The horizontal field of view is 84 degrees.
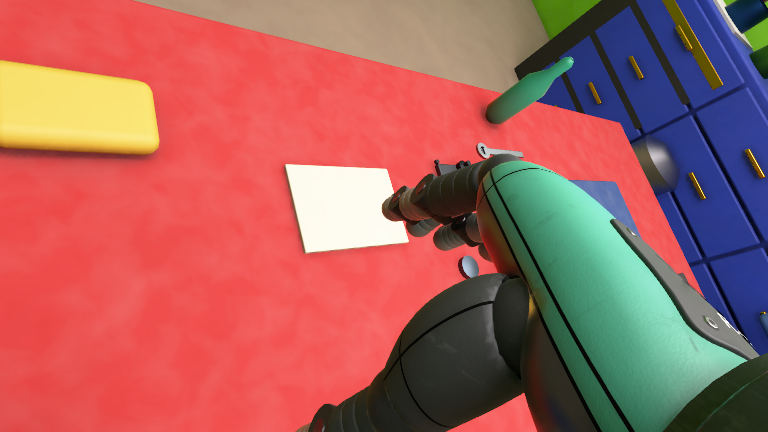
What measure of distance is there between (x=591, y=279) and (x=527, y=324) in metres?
0.016

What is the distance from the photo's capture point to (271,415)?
0.500m

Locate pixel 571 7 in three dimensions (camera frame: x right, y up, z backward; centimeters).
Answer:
(160.3, 178.2, -367.3)

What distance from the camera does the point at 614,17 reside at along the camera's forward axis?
2591 mm

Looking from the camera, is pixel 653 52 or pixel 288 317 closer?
pixel 288 317

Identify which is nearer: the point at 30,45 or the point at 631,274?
the point at 631,274

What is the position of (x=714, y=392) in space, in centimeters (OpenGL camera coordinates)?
(4.7, -2.5, -6.1)

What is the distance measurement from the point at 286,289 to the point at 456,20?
2780mm

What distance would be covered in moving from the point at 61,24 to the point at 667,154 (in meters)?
2.664

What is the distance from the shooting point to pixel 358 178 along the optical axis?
0.718m

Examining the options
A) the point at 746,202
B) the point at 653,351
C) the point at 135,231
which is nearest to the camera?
the point at 653,351

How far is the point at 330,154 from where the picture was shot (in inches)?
28.06

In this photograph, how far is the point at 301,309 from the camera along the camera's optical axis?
574mm

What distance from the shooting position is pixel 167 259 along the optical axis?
1.637ft

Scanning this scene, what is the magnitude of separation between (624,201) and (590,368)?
1408mm

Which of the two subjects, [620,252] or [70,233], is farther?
[70,233]

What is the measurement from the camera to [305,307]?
579mm

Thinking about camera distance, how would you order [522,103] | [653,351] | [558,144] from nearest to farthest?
[653,351], [522,103], [558,144]

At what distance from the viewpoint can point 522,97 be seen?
976 mm

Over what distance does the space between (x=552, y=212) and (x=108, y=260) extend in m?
0.495

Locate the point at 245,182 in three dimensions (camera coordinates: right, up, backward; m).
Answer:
(-0.193, 0.047, -0.598)

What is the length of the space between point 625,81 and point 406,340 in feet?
9.695

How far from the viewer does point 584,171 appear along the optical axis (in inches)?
51.00
